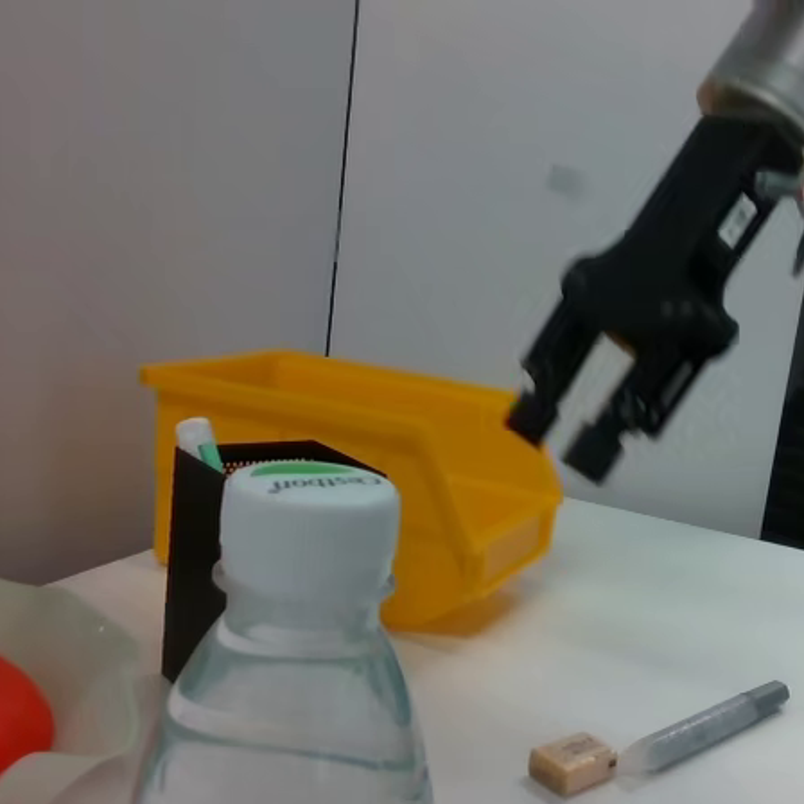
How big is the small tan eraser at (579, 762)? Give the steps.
Real size ~ 3.5 cm
Opposite edges: (534, 778), (612, 751)
Apparent size = sqrt((612 - 534)**2 + (778 - 751)**2) = 83 px
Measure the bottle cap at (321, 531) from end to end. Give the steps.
Real size ~ 3.1 cm
Opposite edges: (221, 531), (397, 531)
Apparent size = 397 - 221 = 176 px
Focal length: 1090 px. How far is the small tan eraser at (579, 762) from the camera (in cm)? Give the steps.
Distance from the camera = focal length * real size / apparent size = 1090 * 3.5 / 83 = 46.0 cm
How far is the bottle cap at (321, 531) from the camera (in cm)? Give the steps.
Distance from the camera = focal length * real size / apparent size = 1090 * 3.1 / 176 = 19.2 cm
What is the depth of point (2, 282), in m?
0.60
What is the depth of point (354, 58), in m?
0.92
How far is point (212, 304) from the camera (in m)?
0.79
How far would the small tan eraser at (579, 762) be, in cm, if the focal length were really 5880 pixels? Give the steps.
Distance from the camera = focal length * real size / apparent size = 5880 * 3.5 / 83 = 248.0 cm
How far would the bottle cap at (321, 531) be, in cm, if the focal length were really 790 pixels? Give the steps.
Distance from the camera = focal length * real size / apparent size = 790 * 3.1 / 176 = 13.9 cm
